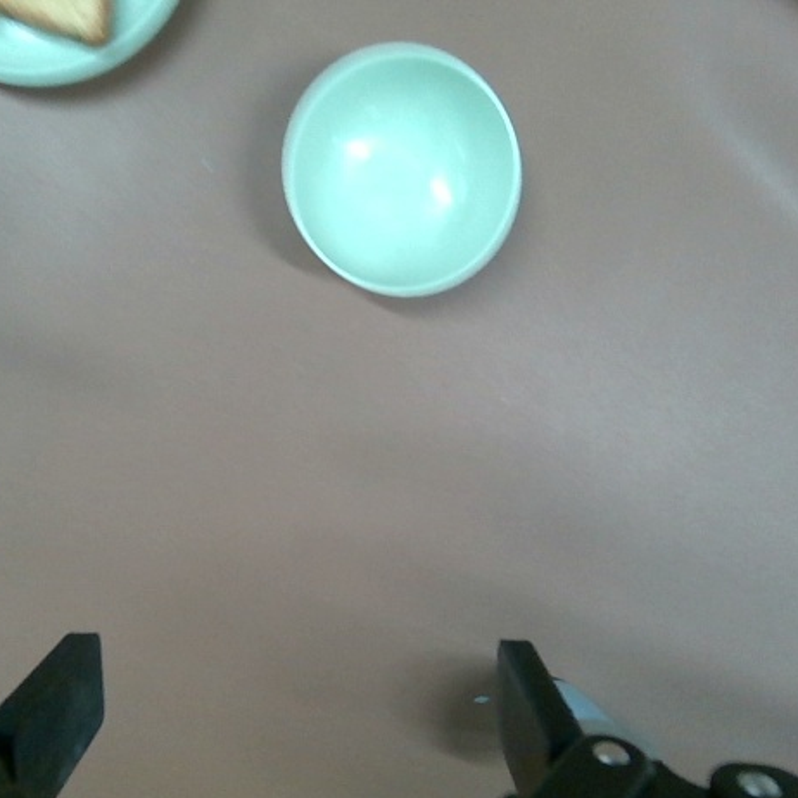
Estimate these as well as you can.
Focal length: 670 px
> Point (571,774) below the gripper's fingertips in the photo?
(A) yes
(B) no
A
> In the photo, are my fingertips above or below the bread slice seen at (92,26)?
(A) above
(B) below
B
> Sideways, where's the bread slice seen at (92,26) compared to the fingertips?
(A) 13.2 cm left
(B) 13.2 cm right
A
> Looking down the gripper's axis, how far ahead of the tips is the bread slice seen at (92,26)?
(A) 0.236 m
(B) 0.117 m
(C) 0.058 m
A
